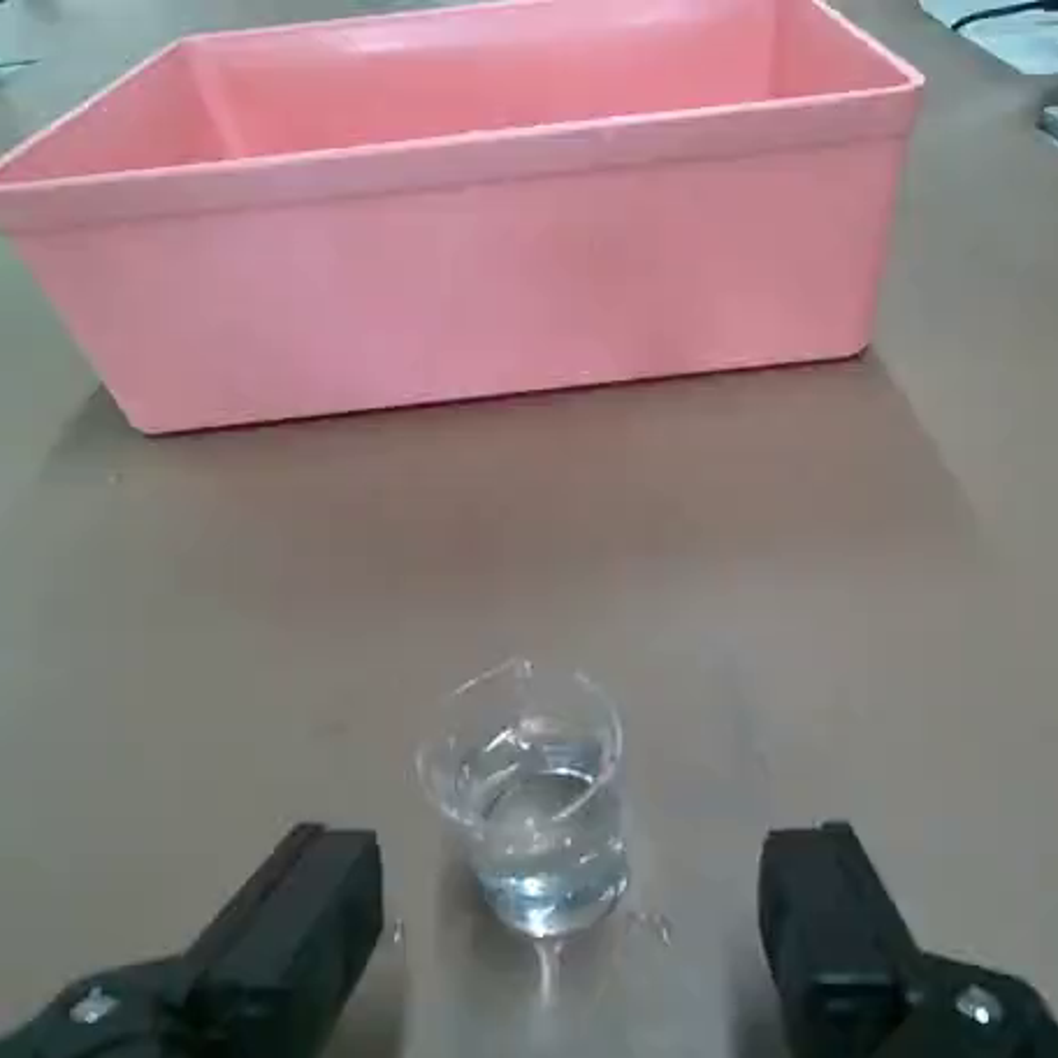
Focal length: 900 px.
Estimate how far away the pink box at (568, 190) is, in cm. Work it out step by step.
Real size ≈ 30.1 cm
Opposite edges: (20, 251), (903, 153)
Size in the image = √((903 − 20)² + (251 − 153)²) = 888 px
Distance = focal length × real size / size in the image = 900 × 30.1 / 888 = 30.5 cm
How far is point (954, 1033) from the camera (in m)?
0.09
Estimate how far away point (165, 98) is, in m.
0.43
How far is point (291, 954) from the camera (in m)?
0.10
